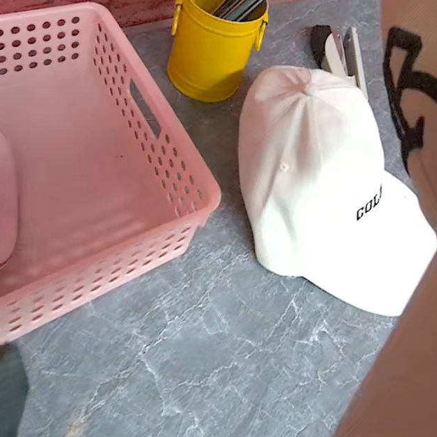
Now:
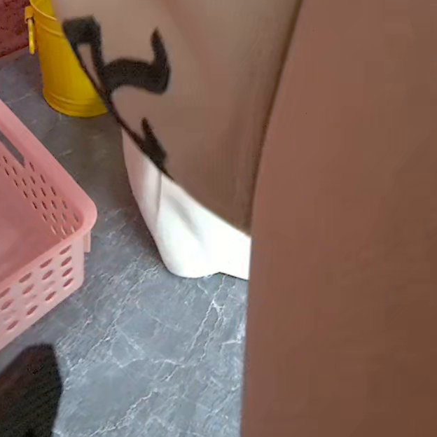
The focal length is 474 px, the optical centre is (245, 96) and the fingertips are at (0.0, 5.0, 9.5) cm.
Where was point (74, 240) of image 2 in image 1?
[201, 213]
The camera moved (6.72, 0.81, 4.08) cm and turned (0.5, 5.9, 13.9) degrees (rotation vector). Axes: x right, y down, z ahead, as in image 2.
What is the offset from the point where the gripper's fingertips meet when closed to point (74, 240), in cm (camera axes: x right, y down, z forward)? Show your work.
Match in image 1: (201, 213)
Lens distortion: small
Corrected for the turn = (201, 213) rotated by (-0.5, -5.9, -13.9) degrees = (182, 232)
Disparity in x = 182 - 74 = 108 px
Pixels from centre = 182 - 245 = -63 px
Depth = (focal length * move right - pixels from centre * move ahead) / disparity = (474 * 6.72 - (-63) * 4.08) / 108 = (3185.28 - (-257.04)) / 108 = 3442.32 / 108 = 31.9 cm
Right of the camera ≈ -11.5 cm
Down from the camera ≈ 9.1 cm
Offset = (right, down, depth) - fingertips = (-11.5, 9.1, 31.9) - (0.0, 5.0, 9.5) = (-11.5, 4.1, 22.4) cm
Between the fingers? no
